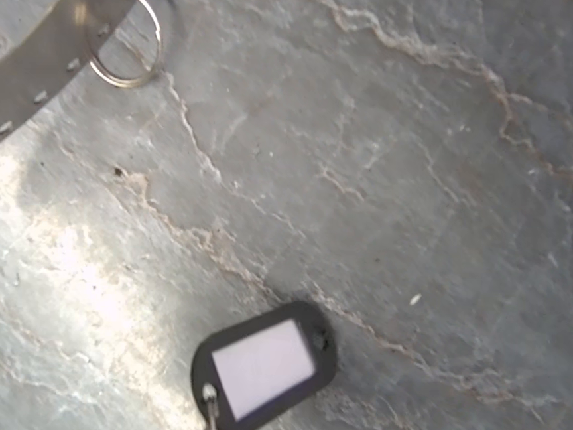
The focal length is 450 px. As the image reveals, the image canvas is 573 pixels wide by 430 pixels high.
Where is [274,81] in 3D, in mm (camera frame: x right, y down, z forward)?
(-4, -33, 122)

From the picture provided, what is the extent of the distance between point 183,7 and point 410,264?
0.09m

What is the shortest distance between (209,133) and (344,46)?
41 mm

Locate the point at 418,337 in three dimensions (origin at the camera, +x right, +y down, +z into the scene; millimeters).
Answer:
(36, 32, 133)

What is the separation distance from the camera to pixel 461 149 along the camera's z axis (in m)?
0.13

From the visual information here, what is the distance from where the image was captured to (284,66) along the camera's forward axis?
0.12 metres

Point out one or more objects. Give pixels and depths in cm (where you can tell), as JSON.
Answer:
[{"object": "black tag", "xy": [264, 369], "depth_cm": 11.3}, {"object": "split ring", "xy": [130, 44]}, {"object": "keyring", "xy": [127, 82]}]

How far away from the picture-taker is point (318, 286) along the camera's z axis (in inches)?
5.07

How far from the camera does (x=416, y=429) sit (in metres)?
0.14

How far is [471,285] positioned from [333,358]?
1.66 inches

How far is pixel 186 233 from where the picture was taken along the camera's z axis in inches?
4.87

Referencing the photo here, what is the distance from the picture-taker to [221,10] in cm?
11.8

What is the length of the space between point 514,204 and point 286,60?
0.232ft

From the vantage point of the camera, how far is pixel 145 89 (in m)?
0.12

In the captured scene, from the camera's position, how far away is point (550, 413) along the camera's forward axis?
139mm
